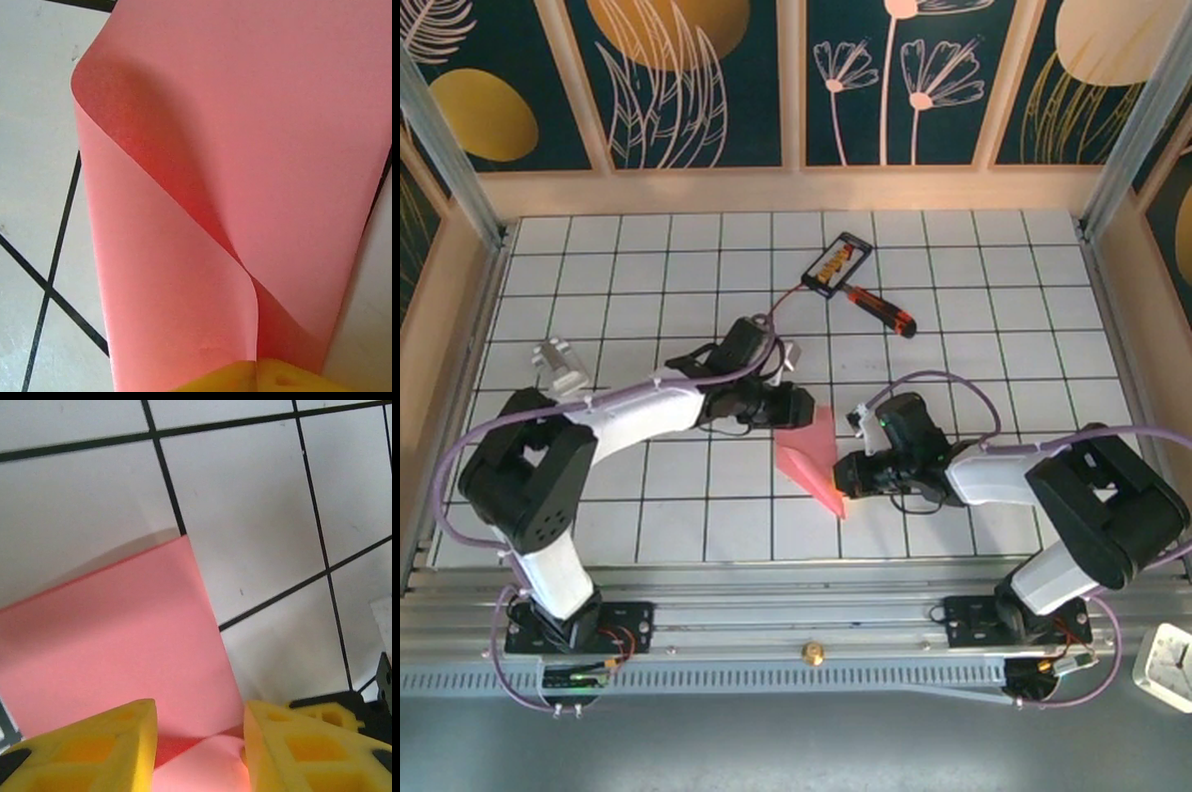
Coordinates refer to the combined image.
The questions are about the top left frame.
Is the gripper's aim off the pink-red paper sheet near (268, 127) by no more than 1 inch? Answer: No.
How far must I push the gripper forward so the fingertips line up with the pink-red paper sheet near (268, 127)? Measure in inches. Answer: Close to 1.0 inches.
